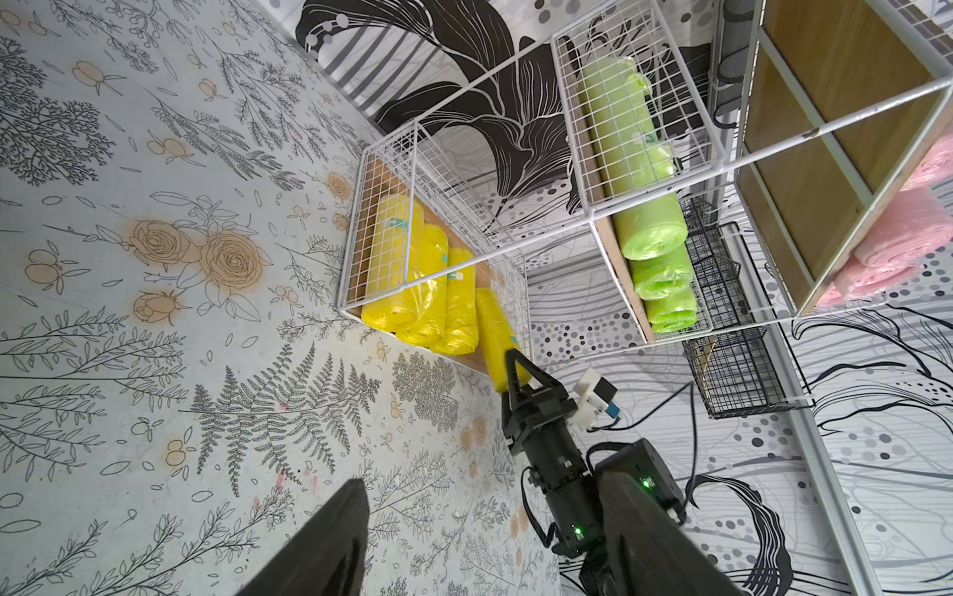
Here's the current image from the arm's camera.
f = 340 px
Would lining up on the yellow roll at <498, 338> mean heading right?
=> yep
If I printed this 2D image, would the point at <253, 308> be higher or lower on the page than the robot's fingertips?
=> higher
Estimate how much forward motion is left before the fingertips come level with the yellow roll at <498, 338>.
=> 32 cm
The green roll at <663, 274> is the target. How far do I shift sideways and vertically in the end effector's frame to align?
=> right 15 cm, then down 2 cm
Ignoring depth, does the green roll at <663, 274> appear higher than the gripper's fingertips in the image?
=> yep
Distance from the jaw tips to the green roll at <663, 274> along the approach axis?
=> 20 cm
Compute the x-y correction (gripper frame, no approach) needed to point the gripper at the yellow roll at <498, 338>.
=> right 2 cm, then down 16 cm
